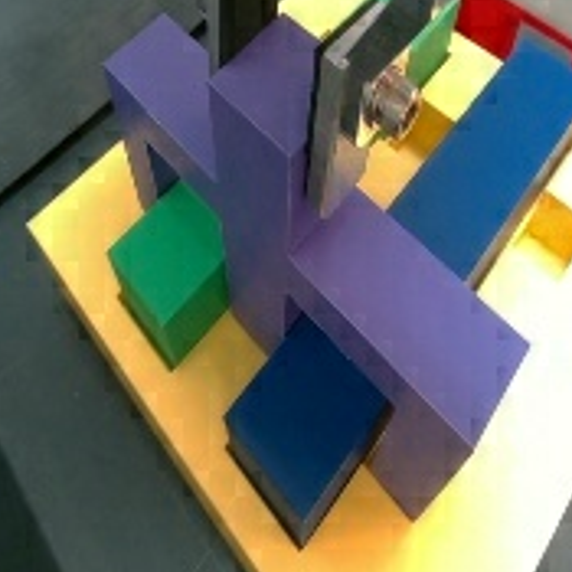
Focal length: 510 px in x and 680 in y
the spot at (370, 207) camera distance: 16.2cm
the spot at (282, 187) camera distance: 13.3cm
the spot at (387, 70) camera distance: 11.2cm
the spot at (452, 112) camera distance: 26.6cm
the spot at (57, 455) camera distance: 25.0cm
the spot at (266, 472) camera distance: 16.4cm
